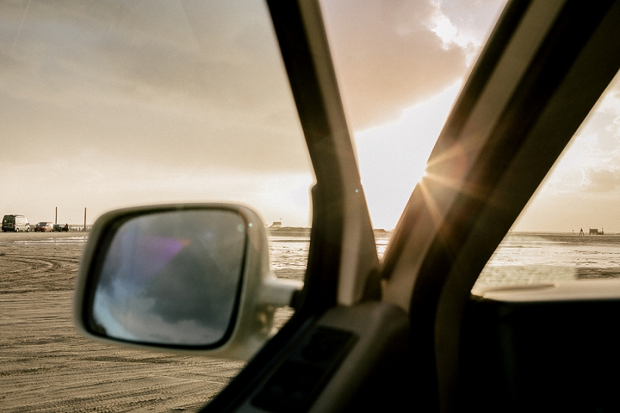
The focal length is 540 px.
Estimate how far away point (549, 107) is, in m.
0.520
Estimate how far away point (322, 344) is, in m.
0.519
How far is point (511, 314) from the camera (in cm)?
59.7
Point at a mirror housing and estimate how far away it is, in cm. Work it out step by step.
Position in the image: (179, 278)
Edge pixels: (78, 275), (301, 286)
Apparent size = √((301 − 78)² + (286 − 275)²) = 223 px
Physical size ≈ 24.0 cm
Distance = focal length × physical size / apparent size = 540 × 24.0 / 223 = 58.1 cm
